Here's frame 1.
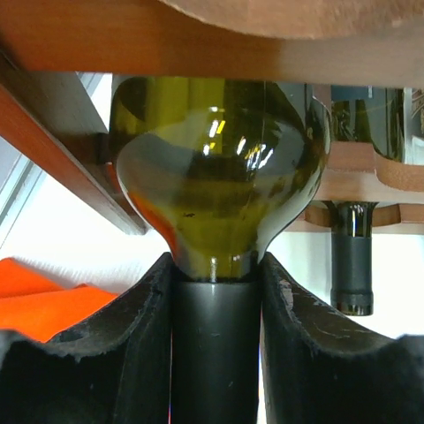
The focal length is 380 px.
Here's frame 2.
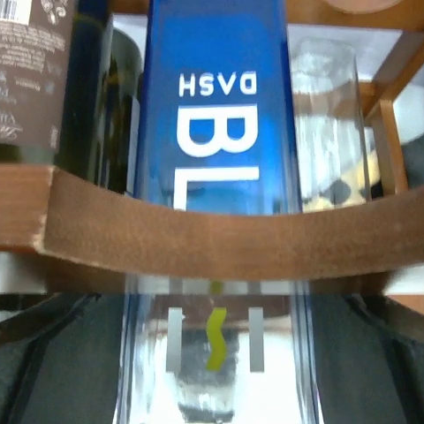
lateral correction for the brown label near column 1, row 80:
left 3 inches
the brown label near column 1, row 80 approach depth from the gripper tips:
2 inches
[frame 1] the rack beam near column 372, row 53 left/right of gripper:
right
